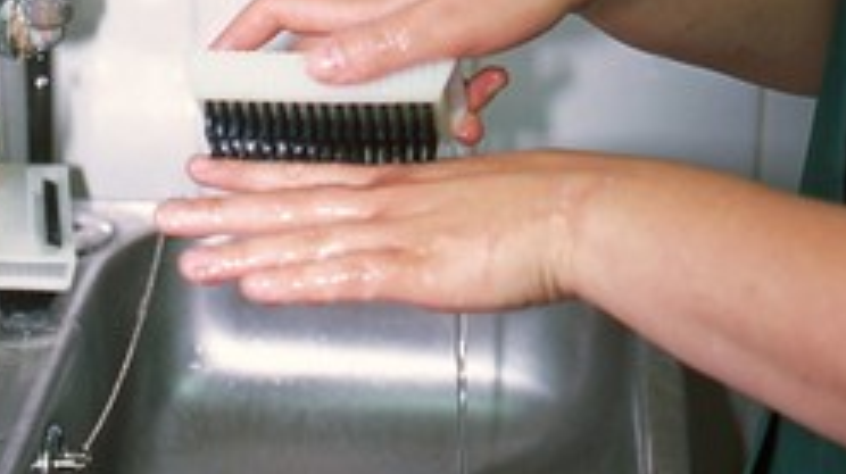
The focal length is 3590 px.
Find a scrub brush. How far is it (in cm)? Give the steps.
Location: (322, 110)
Opposite edges: (196, 97), (451, 117)
Size in pixels = √((451 − 196)² + (117 − 97)²) = 256 px
Actual size ≈ 10.3 cm
Distance from the camera = focal length × actual size / size in pixels = 3590 × 10.3 / 256 = 144.4 cm
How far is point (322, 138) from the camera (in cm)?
145.6
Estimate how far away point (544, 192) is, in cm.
123.8
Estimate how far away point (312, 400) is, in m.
1.75
